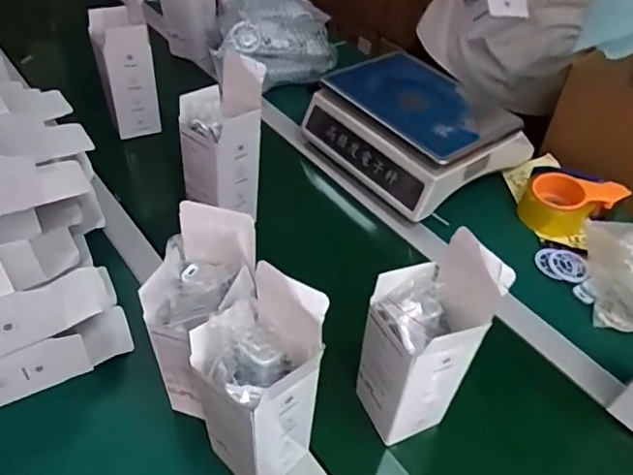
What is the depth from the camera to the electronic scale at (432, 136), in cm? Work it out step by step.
Edges: (301, 124), (533, 149)
True size across the view ≈ 38.1 cm
Apparent size = √((533 − 301)² + (149 − 124)²) = 233 px
Focal length ≈ 550 px
Distance from the camera = focal length × true size / apparent size = 550 × 38.1 / 233 = 89.9 cm
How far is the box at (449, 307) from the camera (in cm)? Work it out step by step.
Edges: (470, 230), (372, 421)
True size across the view ≈ 20.9 cm
Apparent size = √((470 − 372)² + (421 − 230)²) = 215 px
Distance from the camera = focal length × true size / apparent size = 550 × 20.9 / 215 = 53.5 cm
